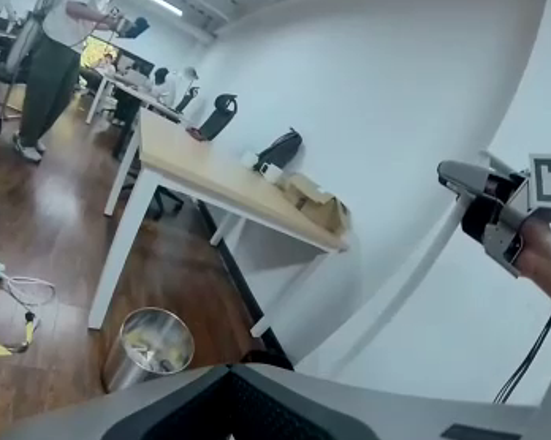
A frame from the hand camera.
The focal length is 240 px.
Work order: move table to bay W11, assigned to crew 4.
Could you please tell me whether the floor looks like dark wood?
Yes, it does.
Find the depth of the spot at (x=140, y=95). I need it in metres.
2.03
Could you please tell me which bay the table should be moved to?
Bay W11
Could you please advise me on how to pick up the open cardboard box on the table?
Support it from underneath with a gentle grip so the cardboard isn't crushed.
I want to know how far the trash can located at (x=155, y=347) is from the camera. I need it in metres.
0.78
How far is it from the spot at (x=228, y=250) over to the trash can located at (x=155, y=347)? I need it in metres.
1.13
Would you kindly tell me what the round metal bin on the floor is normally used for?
Holding trash
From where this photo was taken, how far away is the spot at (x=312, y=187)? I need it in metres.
1.13
